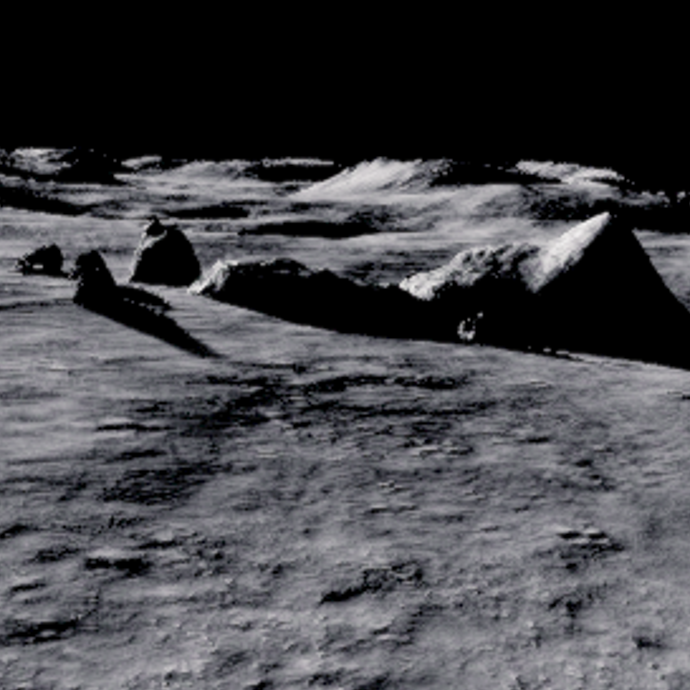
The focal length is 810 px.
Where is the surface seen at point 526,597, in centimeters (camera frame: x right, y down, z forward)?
(254, 358, 1187)

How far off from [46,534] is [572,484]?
10003 mm

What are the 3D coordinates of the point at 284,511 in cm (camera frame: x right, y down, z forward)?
(-108, 282, 1384)

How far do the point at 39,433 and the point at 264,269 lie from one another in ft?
64.7

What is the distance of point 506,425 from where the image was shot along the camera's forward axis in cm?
1976

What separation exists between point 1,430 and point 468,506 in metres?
9.26

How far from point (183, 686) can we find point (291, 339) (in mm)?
17479

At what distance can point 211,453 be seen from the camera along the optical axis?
16.0 m

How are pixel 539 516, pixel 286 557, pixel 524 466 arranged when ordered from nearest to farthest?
pixel 286 557
pixel 539 516
pixel 524 466

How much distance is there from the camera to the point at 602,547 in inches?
545

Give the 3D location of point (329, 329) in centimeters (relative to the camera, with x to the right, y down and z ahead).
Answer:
(-65, -58, 2978)

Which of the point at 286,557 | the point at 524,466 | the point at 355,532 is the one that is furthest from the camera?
the point at 524,466

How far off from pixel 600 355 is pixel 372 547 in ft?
79.6

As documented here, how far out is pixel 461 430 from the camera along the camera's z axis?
19.0 metres

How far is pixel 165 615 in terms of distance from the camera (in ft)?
34.0

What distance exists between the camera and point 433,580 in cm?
1207

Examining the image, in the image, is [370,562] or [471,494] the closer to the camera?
[370,562]

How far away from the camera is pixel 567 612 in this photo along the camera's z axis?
11.6 m

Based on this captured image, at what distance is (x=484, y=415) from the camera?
20366 mm

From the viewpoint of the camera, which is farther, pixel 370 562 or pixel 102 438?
pixel 102 438

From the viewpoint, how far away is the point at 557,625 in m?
11.2

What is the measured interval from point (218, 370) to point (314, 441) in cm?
530

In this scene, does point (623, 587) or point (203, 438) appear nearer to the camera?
point (623, 587)
